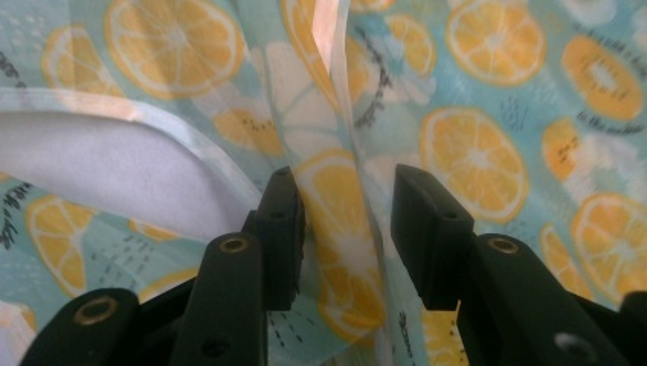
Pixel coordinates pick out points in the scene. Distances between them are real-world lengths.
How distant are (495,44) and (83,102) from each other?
0.575 ft

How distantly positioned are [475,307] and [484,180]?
87 mm

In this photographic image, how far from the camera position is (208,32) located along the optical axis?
0.119 m

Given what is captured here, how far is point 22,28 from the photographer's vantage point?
4.12 inches

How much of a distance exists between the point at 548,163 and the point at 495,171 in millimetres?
29

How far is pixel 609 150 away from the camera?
158 mm

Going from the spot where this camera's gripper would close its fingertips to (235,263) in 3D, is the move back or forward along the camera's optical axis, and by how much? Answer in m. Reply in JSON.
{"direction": "back", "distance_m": 0.047}

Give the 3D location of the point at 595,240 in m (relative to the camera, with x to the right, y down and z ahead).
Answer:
(0.119, 0.025, 0.143)

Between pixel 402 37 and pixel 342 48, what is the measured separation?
3.6cm

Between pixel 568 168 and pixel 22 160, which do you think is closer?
pixel 22 160

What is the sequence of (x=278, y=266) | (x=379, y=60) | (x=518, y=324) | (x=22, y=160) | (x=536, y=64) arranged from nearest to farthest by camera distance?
(x=518, y=324) < (x=278, y=266) < (x=22, y=160) < (x=379, y=60) < (x=536, y=64)

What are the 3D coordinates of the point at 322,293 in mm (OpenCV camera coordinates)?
(0, 33, 99)

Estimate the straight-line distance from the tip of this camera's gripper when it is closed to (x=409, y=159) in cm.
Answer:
3.3

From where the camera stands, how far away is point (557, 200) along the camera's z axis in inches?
5.70

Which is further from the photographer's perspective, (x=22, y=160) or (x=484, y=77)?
(x=484, y=77)

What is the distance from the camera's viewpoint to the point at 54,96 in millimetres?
99

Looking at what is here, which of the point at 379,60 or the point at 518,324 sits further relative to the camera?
the point at 379,60

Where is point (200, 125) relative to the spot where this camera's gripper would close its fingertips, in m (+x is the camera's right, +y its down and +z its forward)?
(-0.051, -0.026, 0.003)

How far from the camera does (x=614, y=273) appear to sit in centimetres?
14.0

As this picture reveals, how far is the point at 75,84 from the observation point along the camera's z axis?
0.351ft

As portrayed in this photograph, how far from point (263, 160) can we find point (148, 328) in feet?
0.220

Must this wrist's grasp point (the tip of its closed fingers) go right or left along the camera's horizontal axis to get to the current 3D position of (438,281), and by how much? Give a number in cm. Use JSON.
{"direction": "right", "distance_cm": 1.8}

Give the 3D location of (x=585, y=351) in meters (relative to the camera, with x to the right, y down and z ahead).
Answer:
(0.037, 0.024, 0.047)

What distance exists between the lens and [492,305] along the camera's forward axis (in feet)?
0.195

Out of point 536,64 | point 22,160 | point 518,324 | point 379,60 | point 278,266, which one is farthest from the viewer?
point 536,64

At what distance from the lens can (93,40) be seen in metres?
0.113

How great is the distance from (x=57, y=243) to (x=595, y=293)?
0.644 feet
